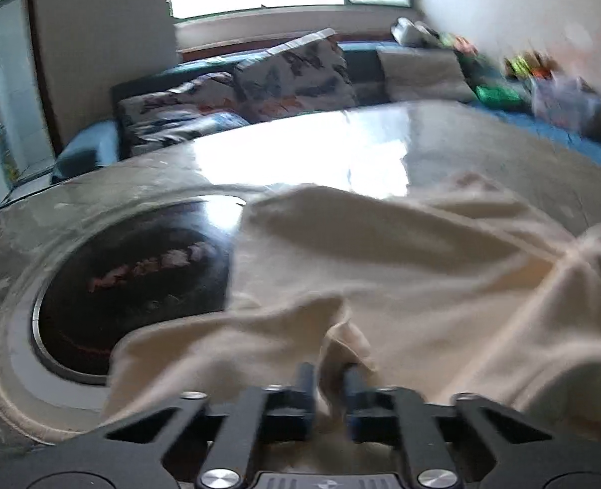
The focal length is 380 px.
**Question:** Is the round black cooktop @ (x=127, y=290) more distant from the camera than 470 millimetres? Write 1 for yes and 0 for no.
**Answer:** 0

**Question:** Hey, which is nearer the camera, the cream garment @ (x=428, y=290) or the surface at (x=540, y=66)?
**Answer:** cream garment @ (x=428, y=290)

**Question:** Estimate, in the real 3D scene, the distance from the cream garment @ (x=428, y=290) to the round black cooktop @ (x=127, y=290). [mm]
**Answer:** 222

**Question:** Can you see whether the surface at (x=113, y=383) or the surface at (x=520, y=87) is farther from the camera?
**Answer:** surface at (x=520, y=87)

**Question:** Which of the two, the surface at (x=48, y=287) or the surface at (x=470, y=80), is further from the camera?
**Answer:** surface at (x=470, y=80)

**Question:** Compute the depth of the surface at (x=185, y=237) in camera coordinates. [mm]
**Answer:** 326

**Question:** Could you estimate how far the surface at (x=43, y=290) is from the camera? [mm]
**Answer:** 281

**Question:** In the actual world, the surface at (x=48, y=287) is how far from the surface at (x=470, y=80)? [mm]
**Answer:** 2695

